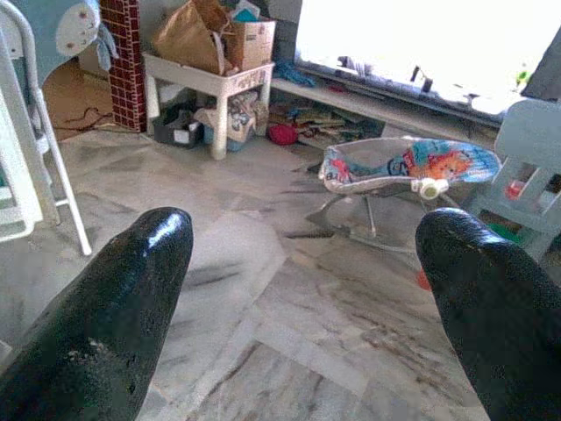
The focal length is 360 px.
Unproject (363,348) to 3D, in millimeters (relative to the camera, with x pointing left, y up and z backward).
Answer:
(-231, -395, -996)

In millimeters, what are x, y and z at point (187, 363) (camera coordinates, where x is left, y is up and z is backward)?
(234, -392, -894)

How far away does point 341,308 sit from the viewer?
1099mm

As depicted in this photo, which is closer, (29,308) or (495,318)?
(495,318)

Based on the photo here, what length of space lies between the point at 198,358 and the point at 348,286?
525 millimetres

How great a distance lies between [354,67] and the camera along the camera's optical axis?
74.99 inches

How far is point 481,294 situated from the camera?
7.5 centimetres

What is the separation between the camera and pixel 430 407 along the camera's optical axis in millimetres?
891

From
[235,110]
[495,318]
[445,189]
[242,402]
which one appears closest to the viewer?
[495,318]

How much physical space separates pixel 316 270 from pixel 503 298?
1.169 m

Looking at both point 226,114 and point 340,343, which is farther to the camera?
point 226,114

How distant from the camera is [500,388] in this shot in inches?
2.79

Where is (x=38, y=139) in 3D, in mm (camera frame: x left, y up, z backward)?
(619, 172, -910)

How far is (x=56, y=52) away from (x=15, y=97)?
260 mm

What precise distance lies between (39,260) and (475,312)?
128.4cm

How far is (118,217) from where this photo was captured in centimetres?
130.2

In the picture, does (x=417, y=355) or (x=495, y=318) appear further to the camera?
(x=417, y=355)

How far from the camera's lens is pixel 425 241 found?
0.097 m

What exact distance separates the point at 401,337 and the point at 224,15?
1.424 metres

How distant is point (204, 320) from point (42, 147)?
2.049 ft

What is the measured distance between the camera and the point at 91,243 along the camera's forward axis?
3.870 ft

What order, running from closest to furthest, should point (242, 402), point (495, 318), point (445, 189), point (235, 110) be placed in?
point (495, 318)
point (242, 402)
point (445, 189)
point (235, 110)

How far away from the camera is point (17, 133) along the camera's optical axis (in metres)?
0.710
